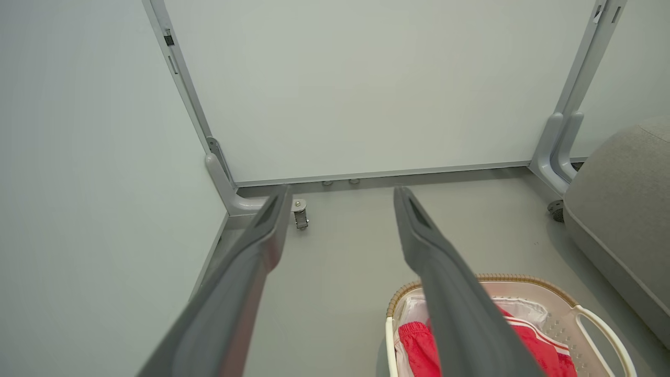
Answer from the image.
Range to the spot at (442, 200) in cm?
77.9
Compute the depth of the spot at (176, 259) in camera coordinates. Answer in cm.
45.9
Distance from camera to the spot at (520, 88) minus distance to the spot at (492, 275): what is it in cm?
23.6
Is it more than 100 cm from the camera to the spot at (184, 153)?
No.
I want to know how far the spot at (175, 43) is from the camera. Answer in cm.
54.2
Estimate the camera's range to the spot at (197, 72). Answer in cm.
58.6
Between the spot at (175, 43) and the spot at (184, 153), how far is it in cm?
25.0
